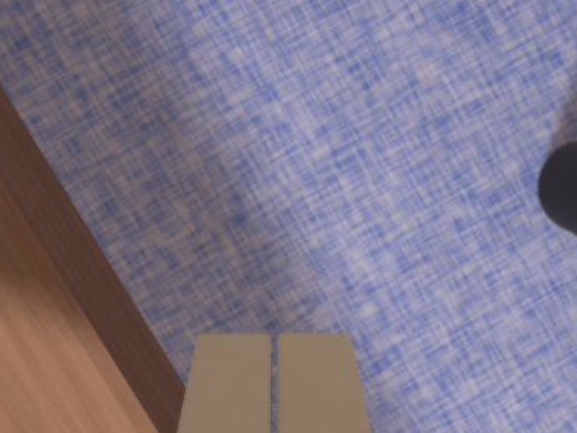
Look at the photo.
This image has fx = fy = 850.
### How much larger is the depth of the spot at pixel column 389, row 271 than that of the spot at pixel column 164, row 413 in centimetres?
68.5 cm

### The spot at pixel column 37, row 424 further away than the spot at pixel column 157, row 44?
no

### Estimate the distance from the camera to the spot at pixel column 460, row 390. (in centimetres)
84.2 cm

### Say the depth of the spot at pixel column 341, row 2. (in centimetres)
77.0 cm

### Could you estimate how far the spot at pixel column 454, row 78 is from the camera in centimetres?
78.7 cm

